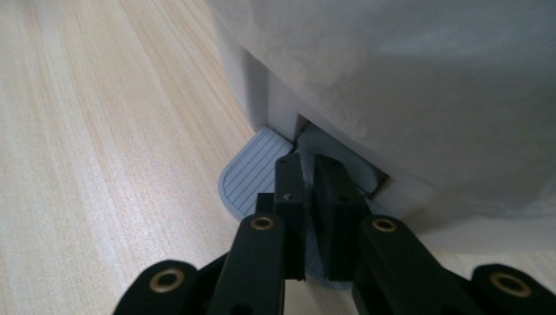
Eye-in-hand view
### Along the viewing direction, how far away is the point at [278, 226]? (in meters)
That's 0.067 m.

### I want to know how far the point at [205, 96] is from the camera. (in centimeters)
I'd estimate 14.3 cm.

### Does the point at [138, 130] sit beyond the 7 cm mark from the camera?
yes

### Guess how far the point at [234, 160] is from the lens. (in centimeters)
Maybe 11.8 cm.

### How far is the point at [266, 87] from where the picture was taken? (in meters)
I'd say 0.101 m.

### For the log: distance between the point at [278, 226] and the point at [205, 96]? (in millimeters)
Roughly 97 mm.

